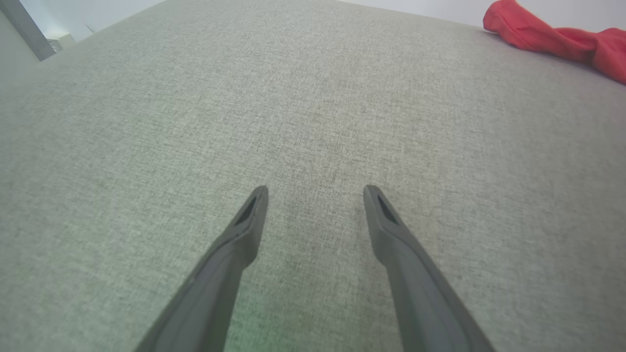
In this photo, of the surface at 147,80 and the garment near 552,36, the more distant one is the garment near 552,36.
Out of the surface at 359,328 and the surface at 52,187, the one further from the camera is the surface at 52,187.
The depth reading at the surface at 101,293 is 9.8 centimetres.
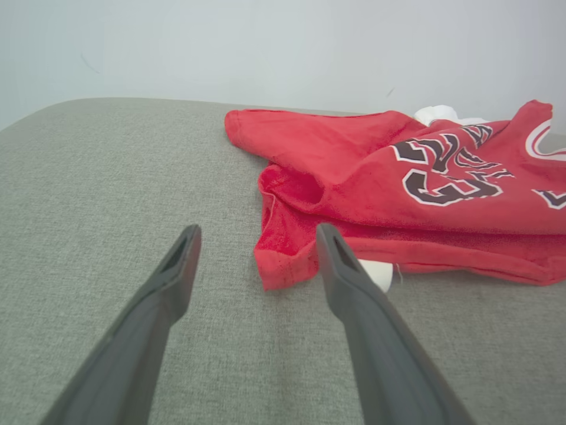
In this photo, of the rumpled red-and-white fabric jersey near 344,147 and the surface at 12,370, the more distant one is the rumpled red-and-white fabric jersey near 344,147.
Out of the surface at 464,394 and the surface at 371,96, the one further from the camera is the surface at 371,96.
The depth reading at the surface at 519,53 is 55.9 centimetres.
